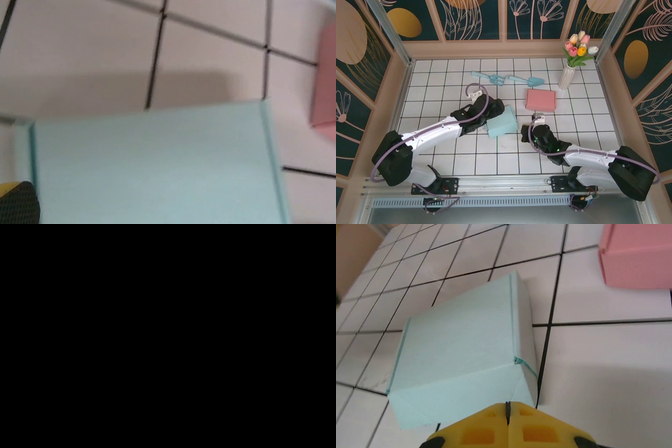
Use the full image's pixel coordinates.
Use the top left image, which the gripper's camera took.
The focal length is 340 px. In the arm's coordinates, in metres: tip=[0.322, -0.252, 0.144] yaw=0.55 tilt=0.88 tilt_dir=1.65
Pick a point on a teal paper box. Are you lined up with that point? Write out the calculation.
Teal paper box: at (153, 193)
Going straight down, the gripper lands at: (111, 189)
Gap right in the image ~ 0.022 m
Gap up in the image ~ -0.002 m
Image right, in the arm's axes = (cos(yaw), sin(yaw)) = (cos(0.55), sin(0.55)) = (0.853, 0.523)
Image up, in the arm's axes = (-sin(yaw), cos(yaw)) = (-0.523, 0.853)
Move = gap right * image right + gap up * image up = 0.022 * (0.853, 0.523) + (-0.002) * (-0.523, 0.853) = (0.020, 0.010) m
Target = tip + move = (0.322, -0.252) + (0.020, 0.010) = (0.342, -0.242) m
Distance to move = sqrt(0.020**2 + 0.010**2) = 0.022 m
Lined up (within 0.02 m)? 0.022 >= 0.02, so no
